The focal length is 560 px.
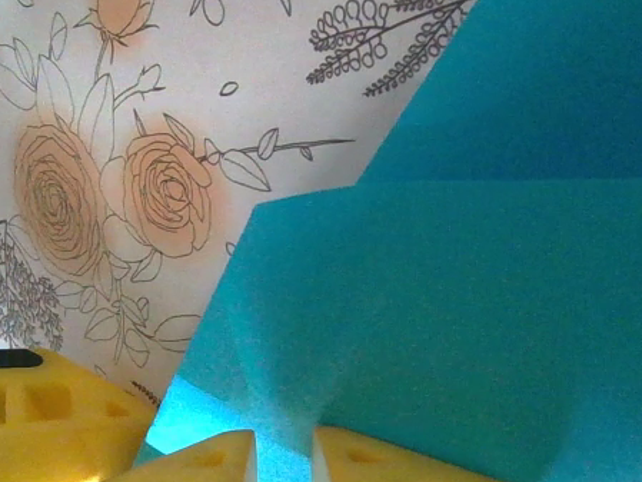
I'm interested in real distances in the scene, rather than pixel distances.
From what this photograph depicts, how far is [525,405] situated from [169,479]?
4.6 centimetres

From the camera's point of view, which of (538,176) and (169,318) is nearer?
(538,176)

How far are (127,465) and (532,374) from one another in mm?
100

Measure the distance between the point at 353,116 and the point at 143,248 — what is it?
0.06 metres

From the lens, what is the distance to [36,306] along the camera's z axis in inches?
6.11

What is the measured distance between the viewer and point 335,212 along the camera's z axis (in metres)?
0.07

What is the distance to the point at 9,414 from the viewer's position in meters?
0.12

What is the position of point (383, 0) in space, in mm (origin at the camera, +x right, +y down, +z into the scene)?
(9, -33, 78)

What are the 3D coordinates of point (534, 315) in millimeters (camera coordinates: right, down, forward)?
(24, 8, 65)

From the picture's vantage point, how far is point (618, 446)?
66 mm

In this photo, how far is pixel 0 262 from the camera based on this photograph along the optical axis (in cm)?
16.1

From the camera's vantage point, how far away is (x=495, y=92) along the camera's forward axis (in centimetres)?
6.4

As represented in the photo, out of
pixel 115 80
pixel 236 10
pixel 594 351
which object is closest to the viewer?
pixel 594 351

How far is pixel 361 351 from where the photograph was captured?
0.08 metres

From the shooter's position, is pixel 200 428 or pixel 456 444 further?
pixel 200 428

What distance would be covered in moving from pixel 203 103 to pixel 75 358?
90mm

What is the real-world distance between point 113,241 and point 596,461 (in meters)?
0.10

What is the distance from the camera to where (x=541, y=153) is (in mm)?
63

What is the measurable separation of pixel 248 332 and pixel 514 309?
0.04 meters

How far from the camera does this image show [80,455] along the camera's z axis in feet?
0.39

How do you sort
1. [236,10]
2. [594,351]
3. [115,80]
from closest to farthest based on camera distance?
[594,351]
[236,10]
[115,80]

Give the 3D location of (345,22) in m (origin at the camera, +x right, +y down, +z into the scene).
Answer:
(0.003, -0.032, 0.082)

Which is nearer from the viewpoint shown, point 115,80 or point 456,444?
point 456,444
